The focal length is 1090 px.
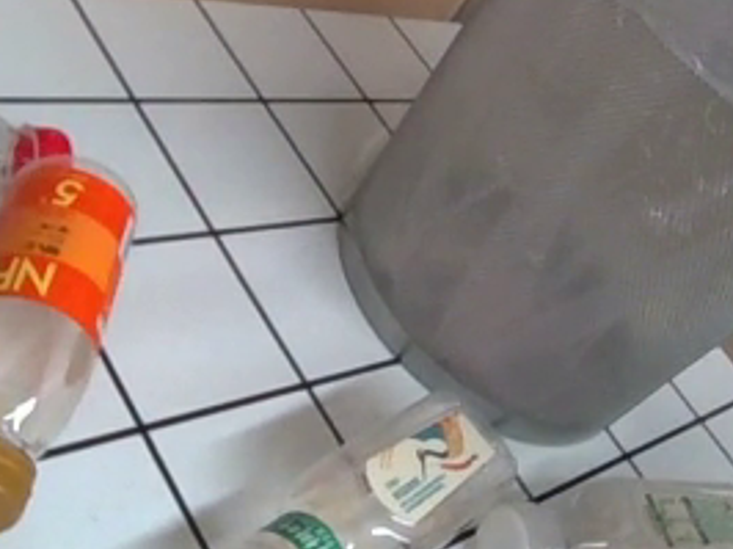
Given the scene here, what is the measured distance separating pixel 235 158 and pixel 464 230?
0.16m

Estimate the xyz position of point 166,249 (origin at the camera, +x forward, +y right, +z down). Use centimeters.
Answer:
(56.2, -10.2, -1.3)

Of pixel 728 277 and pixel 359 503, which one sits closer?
pixel 359 503

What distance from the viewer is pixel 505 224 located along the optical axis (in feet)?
1.78

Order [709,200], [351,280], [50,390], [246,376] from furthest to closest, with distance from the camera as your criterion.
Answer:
1. [351,280]
2. [246,376]
3. [709,200]
4. [50,390]

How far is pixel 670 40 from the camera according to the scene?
45.1cm

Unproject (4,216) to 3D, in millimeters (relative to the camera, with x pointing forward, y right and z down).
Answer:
(454, -150, -24)

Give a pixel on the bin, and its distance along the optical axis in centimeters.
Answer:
(621, 213), 51.2 centimeters

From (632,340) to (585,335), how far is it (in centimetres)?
2.4

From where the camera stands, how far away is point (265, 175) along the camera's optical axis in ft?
2.13

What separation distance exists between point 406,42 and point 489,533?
45.5 cm

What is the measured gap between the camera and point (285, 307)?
0.58 meters

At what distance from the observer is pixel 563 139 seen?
0.51 meters

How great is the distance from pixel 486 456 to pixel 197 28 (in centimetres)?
36.3

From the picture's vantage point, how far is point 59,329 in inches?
16.61

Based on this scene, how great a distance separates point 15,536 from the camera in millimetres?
419

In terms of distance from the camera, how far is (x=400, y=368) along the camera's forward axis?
0.60 metres

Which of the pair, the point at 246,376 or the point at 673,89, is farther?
the point at 246,376
